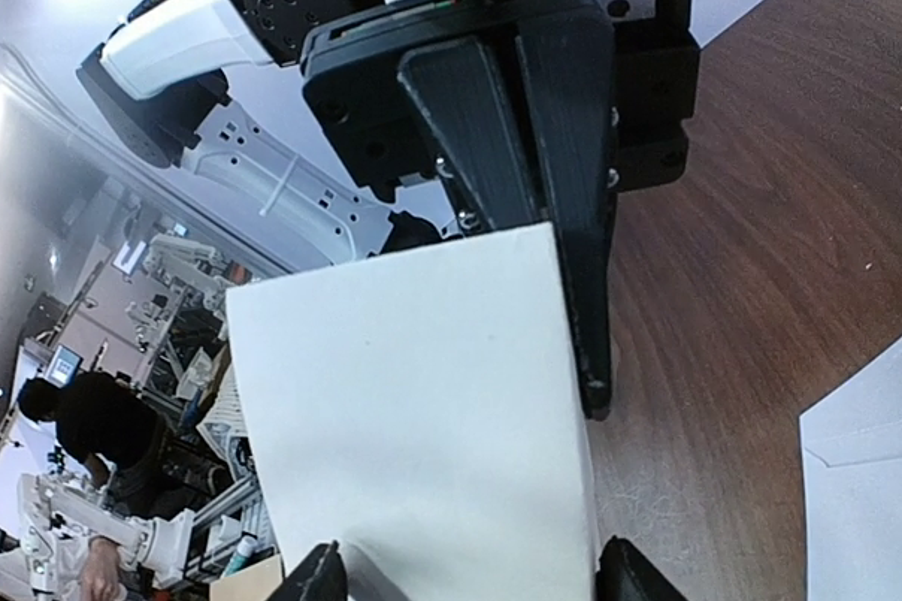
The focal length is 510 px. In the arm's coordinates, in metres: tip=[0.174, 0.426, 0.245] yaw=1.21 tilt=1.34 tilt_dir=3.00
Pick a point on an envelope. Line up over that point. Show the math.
Envelope: at (875, 497)
Where the gripper would land: (472, 570)
Error right in the image ≈ 0.084 m
Error up in the image ≈ 0.040 m
Image right, in the arm's axes = (cos(yaw), sin(yaw)) = (cos(1.21), sin(1.21)) = (0.353, 0.936)
Image up, in the arm's axes = (-sin(yaw), cos(yaw)) = (-0.936, 0.353)
Move = error right × image right + error up × image up = 0.084 × (0.353, 0.936) + 0.040 × (-0.936, 0.353) = (-0.008, 0.093) m
Target = tip + move = (0.174, 0.426) + (-0.008, 0.093) = (0.166, 0.519) m
Length of the move = √((-0.008)² + 0.093²) = 0.093 m
Already lined up (within 0.02 m)? 0.093 ≥ 0.02, so no
